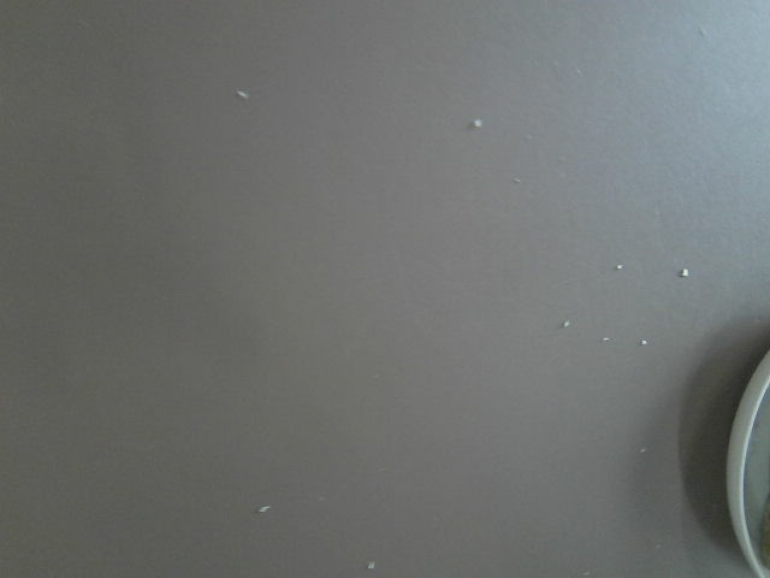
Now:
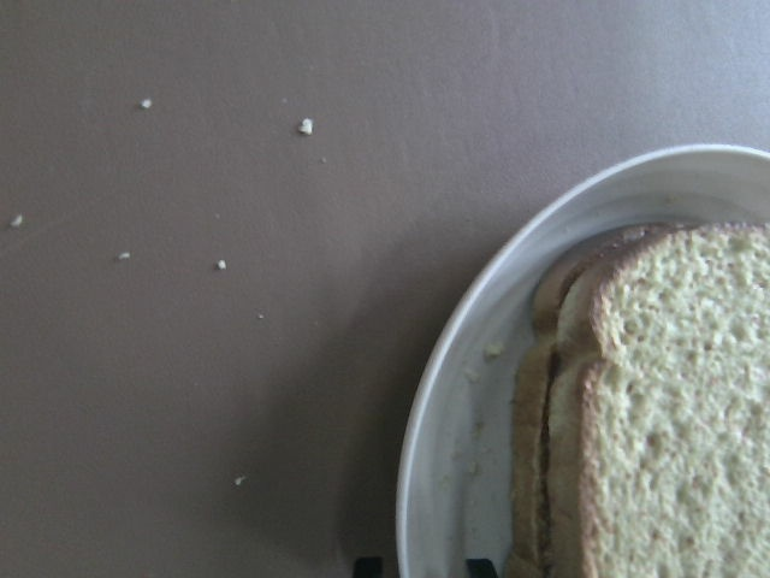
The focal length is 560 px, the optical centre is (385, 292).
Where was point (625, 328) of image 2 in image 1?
out of view
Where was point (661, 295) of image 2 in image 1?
out of view
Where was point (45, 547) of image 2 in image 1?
[541, 480]
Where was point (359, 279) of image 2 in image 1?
[686, 347]
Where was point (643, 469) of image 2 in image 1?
out of view
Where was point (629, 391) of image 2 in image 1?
out of view
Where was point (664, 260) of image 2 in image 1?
out of view
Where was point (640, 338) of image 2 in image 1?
out of view
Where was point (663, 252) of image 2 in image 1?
out of view
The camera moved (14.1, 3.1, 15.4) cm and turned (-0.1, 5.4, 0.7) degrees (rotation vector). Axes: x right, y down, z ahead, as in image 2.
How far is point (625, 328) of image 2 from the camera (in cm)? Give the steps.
Match in image 1: out of view, so can't triangulate
Depth by eye ≈ 13.9 cm
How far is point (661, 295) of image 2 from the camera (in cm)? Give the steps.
Match in image 1: out of view, so can't triangulate
Depth by eye ≈ 14.2 cm
